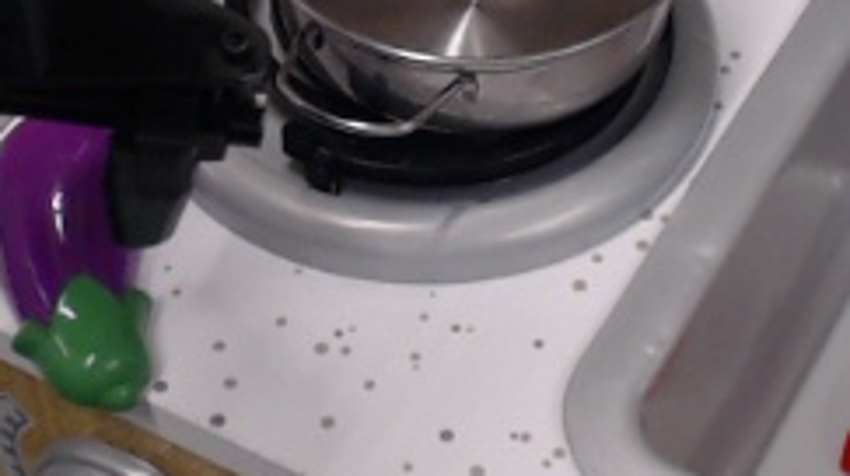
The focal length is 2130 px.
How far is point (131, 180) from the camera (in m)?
0.394
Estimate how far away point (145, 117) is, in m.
0.384
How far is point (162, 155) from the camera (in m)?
0.384
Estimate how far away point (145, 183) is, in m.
0.395
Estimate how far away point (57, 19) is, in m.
0.372
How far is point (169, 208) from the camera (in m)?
0.403
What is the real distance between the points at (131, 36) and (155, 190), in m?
0.036
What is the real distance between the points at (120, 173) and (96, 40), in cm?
3.0
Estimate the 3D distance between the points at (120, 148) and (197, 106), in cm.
1.6
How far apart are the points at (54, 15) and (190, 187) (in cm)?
4.7
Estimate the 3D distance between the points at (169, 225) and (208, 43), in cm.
5.1
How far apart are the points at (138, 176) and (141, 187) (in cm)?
0.4
